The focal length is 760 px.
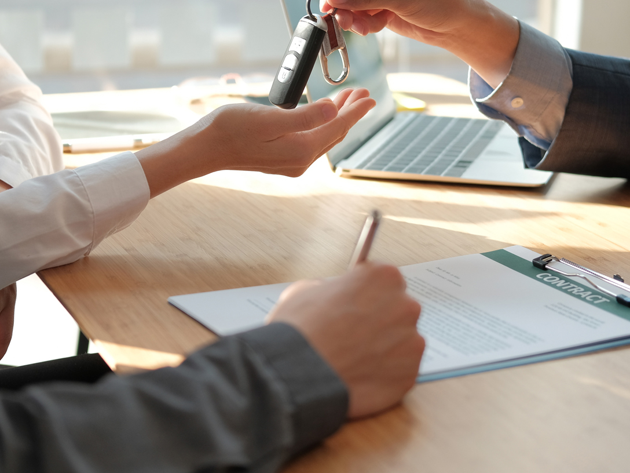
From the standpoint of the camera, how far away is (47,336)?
1780 millimetres

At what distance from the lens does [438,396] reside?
1.65 feet

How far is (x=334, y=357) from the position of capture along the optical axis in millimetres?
475

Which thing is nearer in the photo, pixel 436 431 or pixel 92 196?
pixel 436 431

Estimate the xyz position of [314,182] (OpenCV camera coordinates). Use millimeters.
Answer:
(0, -72, 1007)

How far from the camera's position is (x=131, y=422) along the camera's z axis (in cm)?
41

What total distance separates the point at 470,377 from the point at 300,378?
14cm

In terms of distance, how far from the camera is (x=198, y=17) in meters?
3.99

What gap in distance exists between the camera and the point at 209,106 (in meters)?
1.35

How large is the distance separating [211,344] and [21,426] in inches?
4.6

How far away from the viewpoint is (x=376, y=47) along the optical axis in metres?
1.35

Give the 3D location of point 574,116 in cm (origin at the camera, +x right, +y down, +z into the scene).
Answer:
(32, -15, 95)

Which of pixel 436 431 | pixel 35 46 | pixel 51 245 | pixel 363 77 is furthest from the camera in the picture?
pixel 35 46

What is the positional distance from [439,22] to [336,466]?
0.68 m

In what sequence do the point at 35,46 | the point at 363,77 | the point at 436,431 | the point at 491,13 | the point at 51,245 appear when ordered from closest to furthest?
the point at 436,431 < the point at 51,245 < the point at 491,13 < the point at 363,77 < the point at 35,46

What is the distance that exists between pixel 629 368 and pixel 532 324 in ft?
0.26

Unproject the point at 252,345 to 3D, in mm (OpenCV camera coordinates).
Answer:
(-38, 66, 458)

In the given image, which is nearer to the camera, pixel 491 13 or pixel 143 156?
pixel 143 156

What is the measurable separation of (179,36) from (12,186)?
3307 millimetres

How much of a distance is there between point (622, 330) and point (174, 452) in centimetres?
36

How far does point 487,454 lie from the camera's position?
441 millimetres

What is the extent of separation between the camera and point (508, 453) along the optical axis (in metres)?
0.44
